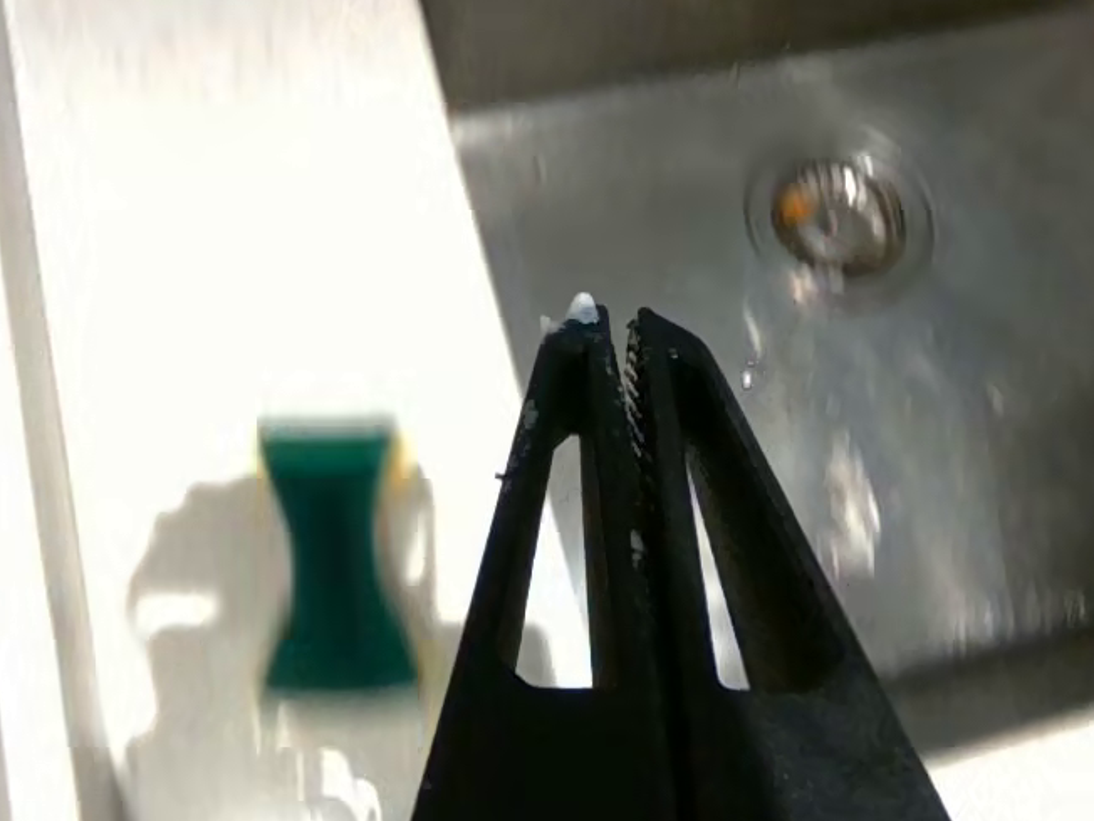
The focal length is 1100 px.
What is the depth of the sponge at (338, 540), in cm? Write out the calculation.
Actual size ≈ 7.9 cm
Opposite edges: (336, 429), (341, 692)
Apparent size = √((341 - 336)² + (692 - 429)²) = 263 px
Depth = focal length · actual size / apparent size = 1100 · 7.9 / 263 = 33.0 cm
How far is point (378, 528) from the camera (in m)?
0.335
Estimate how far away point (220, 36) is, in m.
0.382
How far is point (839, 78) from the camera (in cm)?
68.4
